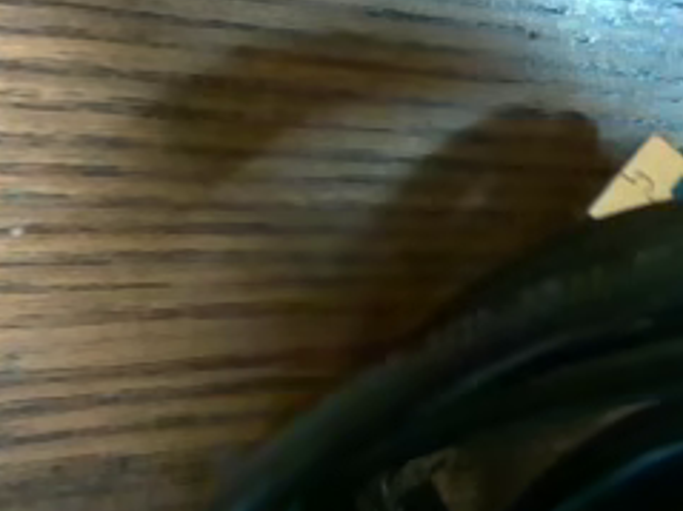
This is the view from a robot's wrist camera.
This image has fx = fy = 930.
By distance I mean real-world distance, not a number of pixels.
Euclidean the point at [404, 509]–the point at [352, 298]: 0.9 in.
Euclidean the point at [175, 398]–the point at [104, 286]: 0.6 in.
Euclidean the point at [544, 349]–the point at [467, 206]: 0.8 in.
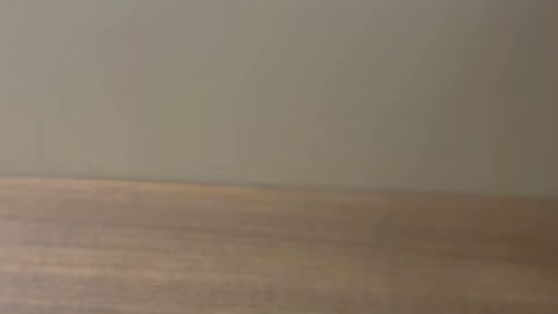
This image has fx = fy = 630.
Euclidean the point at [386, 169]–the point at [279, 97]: 5.1 in.
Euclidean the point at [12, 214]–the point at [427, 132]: 15.4 in.
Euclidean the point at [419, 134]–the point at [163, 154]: 9.9 in.
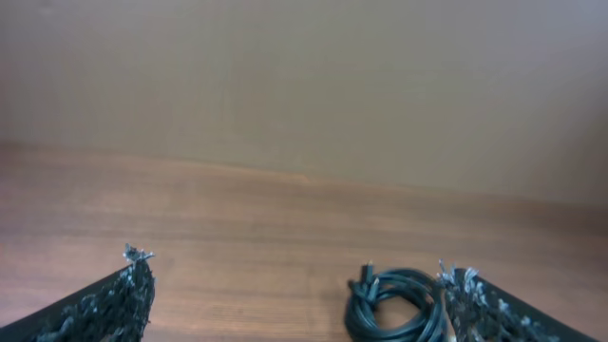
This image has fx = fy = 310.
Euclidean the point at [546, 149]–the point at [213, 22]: 29.0 in.
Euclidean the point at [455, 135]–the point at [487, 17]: 8.7 in.
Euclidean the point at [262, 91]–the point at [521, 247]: 21.0 in.
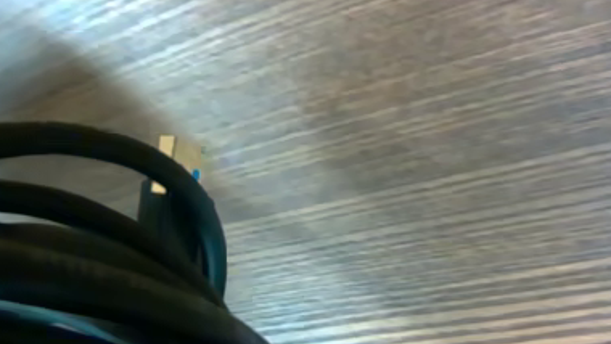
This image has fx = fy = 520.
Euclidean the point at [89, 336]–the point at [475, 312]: 5.6 in.
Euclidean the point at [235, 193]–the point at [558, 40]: 4.2 in.
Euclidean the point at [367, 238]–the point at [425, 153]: 1.3 in.
